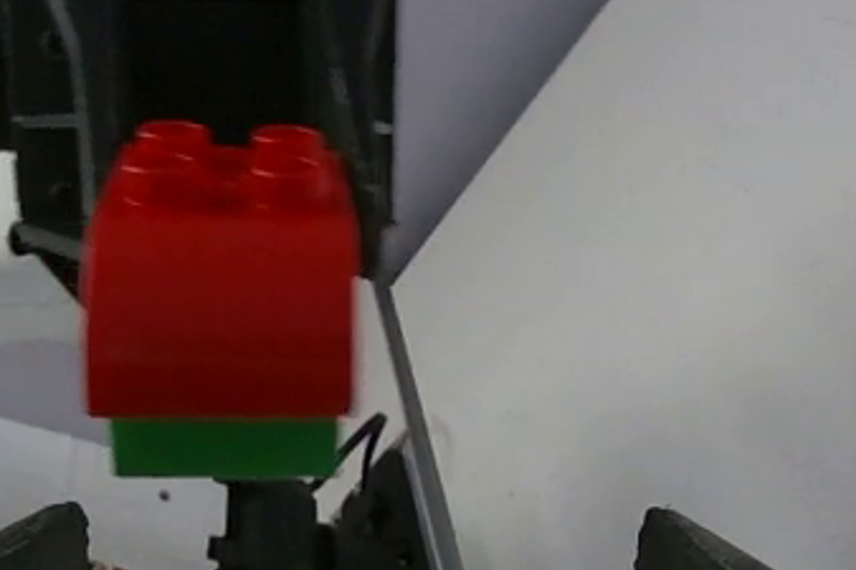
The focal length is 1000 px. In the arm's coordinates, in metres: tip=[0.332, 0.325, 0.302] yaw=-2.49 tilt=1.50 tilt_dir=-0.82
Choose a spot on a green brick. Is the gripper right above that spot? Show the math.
Green brick: at (224, 449)
Where the gripper would land: right of the image
Gap right in the image ≈ 0.015 m, ignoring height (the point only appears left of the landing spot because of the viewpoint)
Gap up in the image ≈ -0.004 m
Image right, in the arm's axes = (cos(yaw), sin(yaw)) = (cos(-2.49), sin(-2.49)) = (-0.795, -0.606)
Image up, in the arm's axes = (-sin(yaw), cos(yaw)) = (0.606, -0.795)
Move = gap right · image right + gap up · image up = 0.015 · (-0.795, -0.606) + (-0.004) · (0.606, -0.795) = (-0.014, -0.006) m
Goal = tip + move = (0.332, 0.325) + (-0.014, -0.006) = (0.318, 0.319) m
Length of the move = √((-0.014)² + (-0.006)²) = 0.015 m
Lined up (within 0.02 m)? 0.015 < 0.02, so yes
